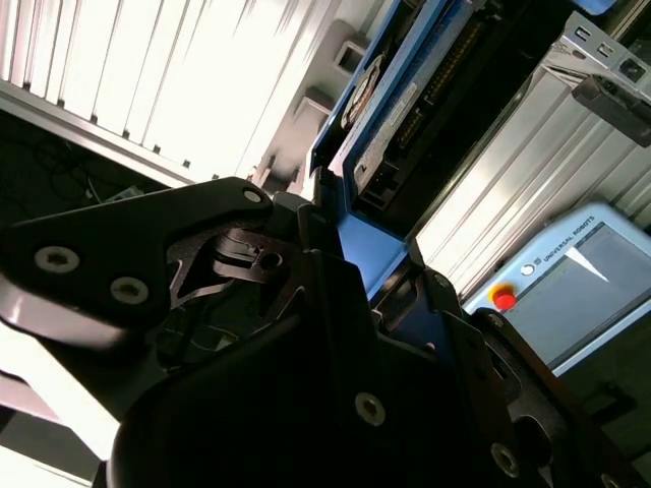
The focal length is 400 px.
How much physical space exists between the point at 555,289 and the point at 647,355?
1.703 meters

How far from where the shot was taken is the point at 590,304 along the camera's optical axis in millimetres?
585

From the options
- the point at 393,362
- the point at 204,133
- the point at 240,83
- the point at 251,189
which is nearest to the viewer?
the point at 393,362

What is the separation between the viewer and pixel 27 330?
6.5 cm

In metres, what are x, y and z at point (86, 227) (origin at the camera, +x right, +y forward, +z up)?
(-0.044, 0.075, 0.003)

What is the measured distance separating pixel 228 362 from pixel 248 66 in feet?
1.471

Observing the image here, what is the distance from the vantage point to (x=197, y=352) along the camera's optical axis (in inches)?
70.94

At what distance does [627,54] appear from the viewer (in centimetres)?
28.6

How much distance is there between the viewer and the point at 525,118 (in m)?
0.481

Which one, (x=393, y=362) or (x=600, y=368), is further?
(x=600, y=368)

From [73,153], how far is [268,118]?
3.906 ft

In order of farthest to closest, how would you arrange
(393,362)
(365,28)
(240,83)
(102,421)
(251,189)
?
(240,83)
(365,28)
(251,189)
(393,362)
(102,421)

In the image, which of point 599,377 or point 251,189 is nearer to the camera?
point 251,189

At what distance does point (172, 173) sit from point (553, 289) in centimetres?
54.9

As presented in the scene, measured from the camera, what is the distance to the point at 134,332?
0.213ft

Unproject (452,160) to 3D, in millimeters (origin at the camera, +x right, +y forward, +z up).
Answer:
(40, 126, 26)

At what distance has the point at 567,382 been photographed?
6.198 ft

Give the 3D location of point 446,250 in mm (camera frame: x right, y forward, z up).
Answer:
(174, 576, -12)

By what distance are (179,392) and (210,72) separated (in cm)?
46.5

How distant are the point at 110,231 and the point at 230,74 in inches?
17.02

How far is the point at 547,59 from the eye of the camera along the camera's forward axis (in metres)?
0.392

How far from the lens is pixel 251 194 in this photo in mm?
111
